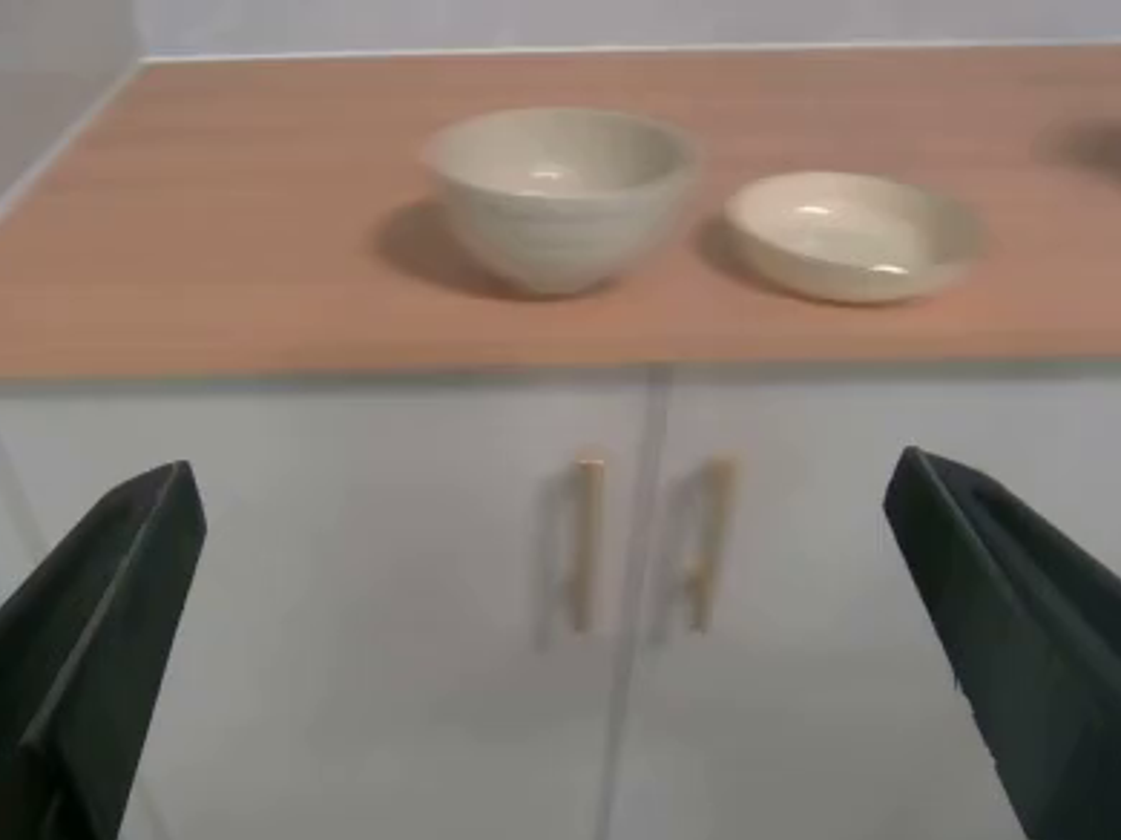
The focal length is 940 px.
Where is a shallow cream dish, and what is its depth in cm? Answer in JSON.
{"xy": [852, 234], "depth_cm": 57.4}
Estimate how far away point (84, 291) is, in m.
0.518
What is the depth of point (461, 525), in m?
0.575
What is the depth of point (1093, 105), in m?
0.755
